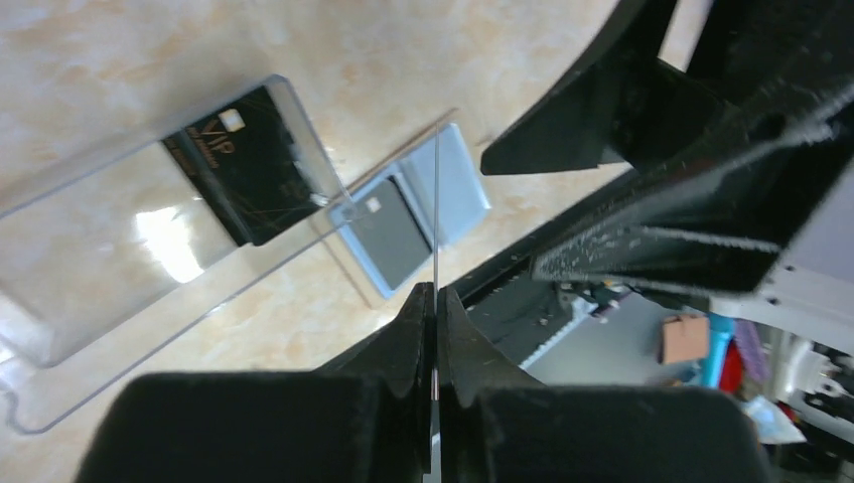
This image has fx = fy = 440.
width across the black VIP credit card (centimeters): 6.5
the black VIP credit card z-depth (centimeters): 25.4
